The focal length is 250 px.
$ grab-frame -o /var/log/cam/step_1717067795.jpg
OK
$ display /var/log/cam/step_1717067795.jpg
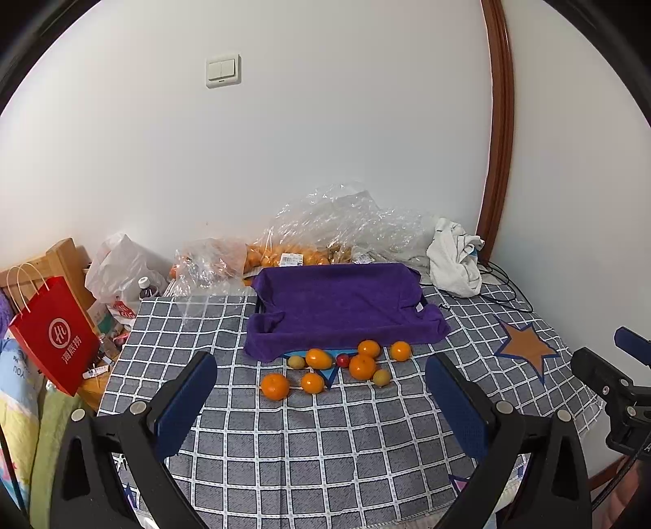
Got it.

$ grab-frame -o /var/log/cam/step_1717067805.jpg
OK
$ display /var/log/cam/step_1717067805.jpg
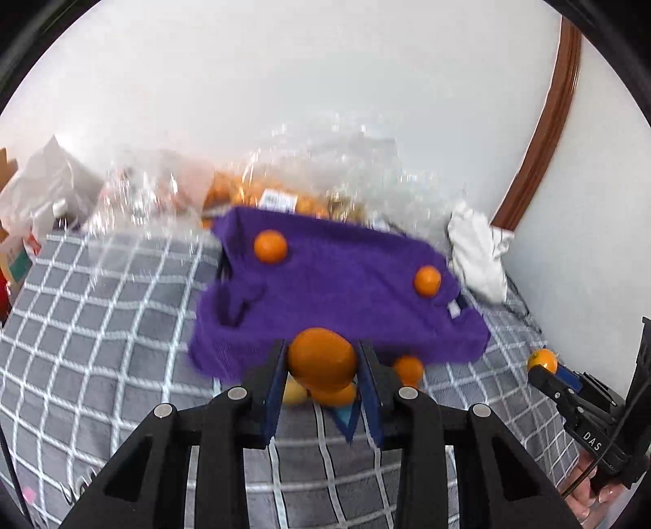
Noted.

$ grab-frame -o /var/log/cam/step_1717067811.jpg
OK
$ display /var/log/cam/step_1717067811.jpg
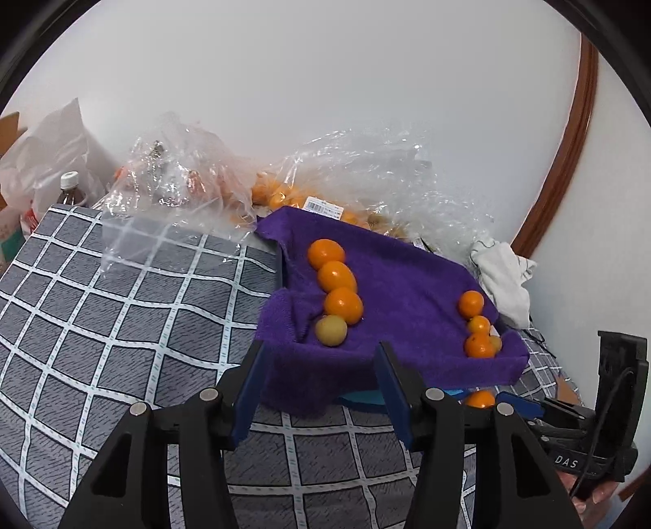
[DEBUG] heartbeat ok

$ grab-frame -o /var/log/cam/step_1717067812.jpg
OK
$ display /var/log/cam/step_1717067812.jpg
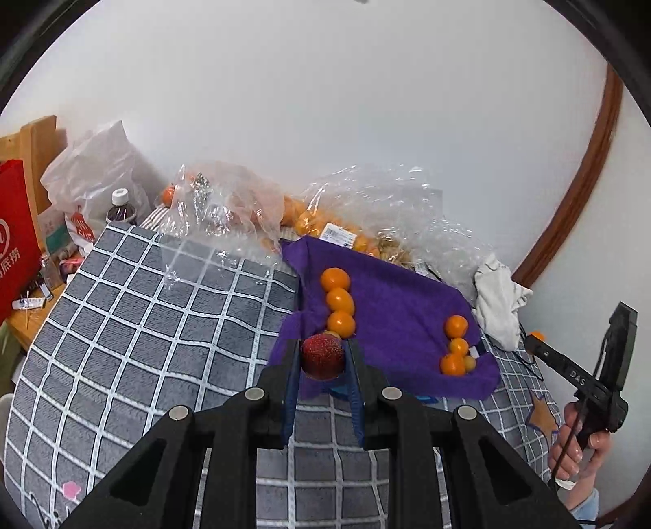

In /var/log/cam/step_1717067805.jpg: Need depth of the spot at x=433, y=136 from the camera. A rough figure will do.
44 cm

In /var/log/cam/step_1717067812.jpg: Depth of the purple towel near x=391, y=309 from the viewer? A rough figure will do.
38 cm

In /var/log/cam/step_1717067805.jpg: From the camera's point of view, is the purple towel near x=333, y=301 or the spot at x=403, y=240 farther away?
The spot at x=403, y=240

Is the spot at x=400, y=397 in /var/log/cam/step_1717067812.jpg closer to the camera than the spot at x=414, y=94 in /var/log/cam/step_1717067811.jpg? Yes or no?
Yes

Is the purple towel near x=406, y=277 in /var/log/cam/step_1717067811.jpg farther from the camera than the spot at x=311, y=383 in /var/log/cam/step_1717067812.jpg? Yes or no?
Yes

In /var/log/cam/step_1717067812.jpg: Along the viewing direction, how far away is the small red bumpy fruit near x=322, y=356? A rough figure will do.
11 cm

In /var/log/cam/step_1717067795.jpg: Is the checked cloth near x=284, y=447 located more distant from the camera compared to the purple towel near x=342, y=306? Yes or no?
No

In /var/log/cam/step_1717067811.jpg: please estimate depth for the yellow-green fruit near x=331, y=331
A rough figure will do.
19 cm

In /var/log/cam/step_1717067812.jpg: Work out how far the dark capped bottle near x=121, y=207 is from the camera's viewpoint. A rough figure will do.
30 cm

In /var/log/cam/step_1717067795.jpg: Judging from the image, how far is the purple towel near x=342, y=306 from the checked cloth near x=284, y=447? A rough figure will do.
30 cm

